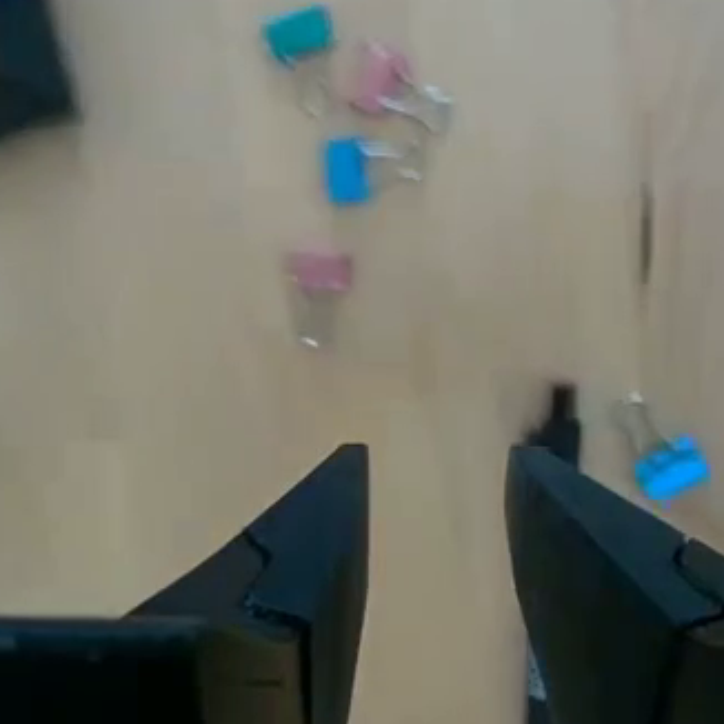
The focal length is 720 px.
Input: Measured only along the gripper's pointing direction, how far away from the fingertips is the blue clip at 669,471? I need it in centimetres. Roughly is fine. Return JSON.
Output: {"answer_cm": 7}
Input: Should the end effector go left or right so it's aligned with the blue clip at 669,471? Return JSON.
Output: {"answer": "right"}
